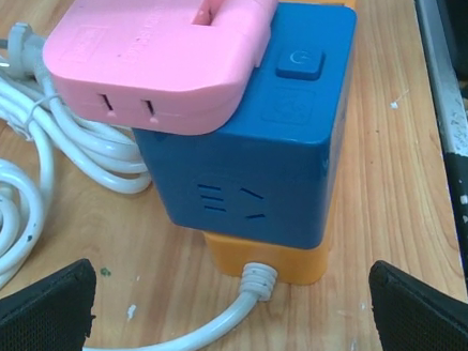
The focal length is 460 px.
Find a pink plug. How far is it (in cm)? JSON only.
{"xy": [156, 43], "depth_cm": 12.0}
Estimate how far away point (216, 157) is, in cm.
13.2
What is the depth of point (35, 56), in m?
0.279
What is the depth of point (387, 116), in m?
0.234
